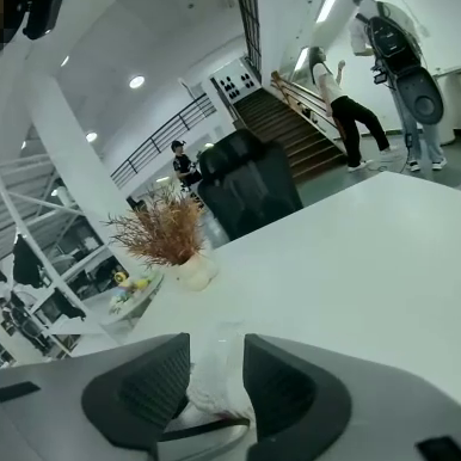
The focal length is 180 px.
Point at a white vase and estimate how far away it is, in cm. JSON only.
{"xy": [195, 274], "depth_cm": 41.2}
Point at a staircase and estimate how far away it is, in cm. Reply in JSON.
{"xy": [312, 155], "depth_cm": 239.5}
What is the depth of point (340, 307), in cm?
20.3
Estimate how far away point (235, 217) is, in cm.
95.9
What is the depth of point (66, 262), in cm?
141.4
